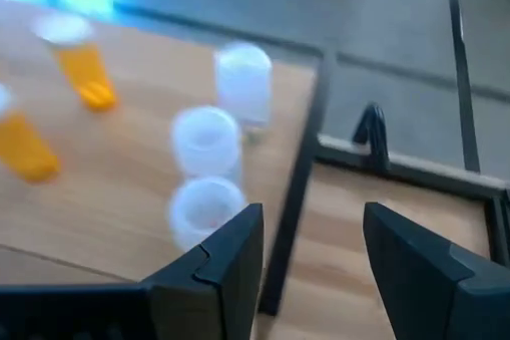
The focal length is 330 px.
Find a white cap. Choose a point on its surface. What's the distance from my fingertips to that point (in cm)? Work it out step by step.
Where the fingertips would meet: at (319, 215), depth ≈ 10.9 cm
White cap: at (206, 203), depth ≈ 13.8 cm
Forward = object depth - fingertip depth = 13.8 - 10.9 = 2.9 cm
Right of the fingertips ≈ -4.5 cm
Down from the fingertips ≈ 0.0 cm
Total distance = √(forward² + right² + down²) = √(2.9² + (-4.5)² + 0.0²) = 5.4 cm
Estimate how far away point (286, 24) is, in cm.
200.9
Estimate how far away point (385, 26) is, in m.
2.117
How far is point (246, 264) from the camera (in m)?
0.079
